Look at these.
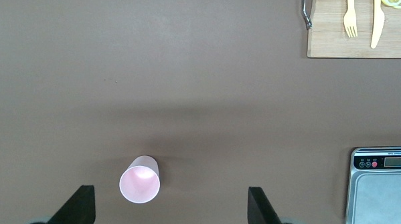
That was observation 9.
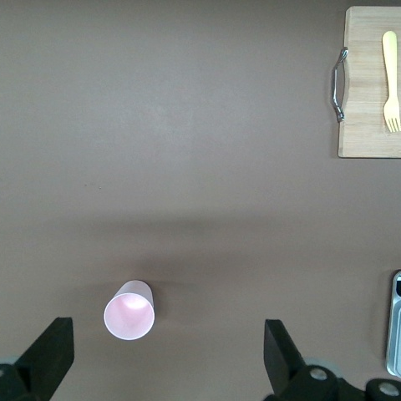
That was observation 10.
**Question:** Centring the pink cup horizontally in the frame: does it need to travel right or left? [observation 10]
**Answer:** right

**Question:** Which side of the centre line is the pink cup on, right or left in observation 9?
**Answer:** left

